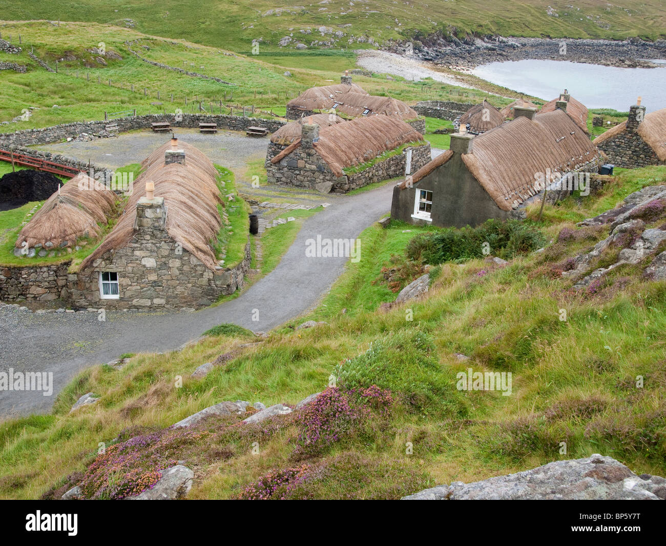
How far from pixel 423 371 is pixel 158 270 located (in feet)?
44.1

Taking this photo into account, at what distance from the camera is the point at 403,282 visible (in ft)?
67.6

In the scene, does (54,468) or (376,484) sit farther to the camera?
(54,468)

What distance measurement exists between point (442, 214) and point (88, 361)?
1612cm

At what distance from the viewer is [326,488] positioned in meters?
6.85

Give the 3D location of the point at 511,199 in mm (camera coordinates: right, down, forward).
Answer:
(7751, -3203, 24500)

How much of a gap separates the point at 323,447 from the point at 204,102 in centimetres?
5601

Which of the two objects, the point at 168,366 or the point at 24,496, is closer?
the point at 24,496

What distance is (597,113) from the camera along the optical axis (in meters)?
64.7

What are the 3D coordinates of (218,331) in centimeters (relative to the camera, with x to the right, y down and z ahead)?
(-370, 191, 1825)

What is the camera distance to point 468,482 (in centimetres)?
682

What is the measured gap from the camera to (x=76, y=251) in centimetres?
2255

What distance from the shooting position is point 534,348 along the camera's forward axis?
10227mm

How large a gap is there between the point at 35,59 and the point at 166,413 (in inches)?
2781

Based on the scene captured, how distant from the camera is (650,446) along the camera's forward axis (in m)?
6.50

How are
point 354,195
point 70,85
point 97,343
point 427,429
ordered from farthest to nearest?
point 70,85 > point 354,195 > point 97,343 > point 427,429

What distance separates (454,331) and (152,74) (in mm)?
69214

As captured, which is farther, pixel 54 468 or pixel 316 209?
pixel 316 209

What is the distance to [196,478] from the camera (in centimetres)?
812

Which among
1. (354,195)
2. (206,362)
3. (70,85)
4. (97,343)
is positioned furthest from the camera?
(70,85)

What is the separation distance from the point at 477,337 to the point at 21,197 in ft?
95.1

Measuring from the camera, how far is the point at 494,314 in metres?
12.4

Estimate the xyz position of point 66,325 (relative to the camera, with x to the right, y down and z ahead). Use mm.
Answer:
(-9188, 1804, 19484)
